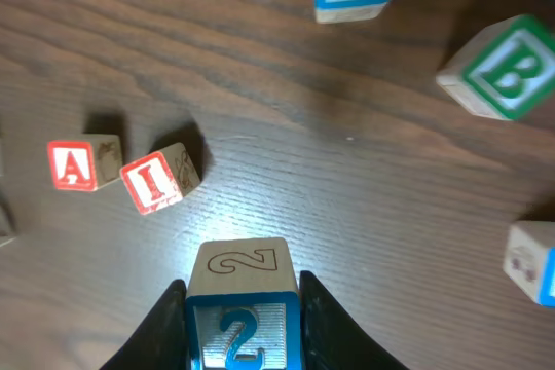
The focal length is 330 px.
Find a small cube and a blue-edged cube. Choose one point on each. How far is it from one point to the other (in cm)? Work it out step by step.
Small cube: pixel (159, 178), depth ≈ 18.1 cm
Blue-edged cube: pixel (537, 252), depth ≈ 15.0 cm
Difference across the image ≈ 18.2 cm
Depth difference = 18.1 − 15.0 = 3.1 cm
Distance = √(difference across the image² + depth difference²) = √(18.2² + 3.1²) = 18.5 cm
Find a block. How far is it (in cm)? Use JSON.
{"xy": [507, 70], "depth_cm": 13.0}
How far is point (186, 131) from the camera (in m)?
0.202
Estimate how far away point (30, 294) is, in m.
0.277
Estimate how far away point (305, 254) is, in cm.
20.5
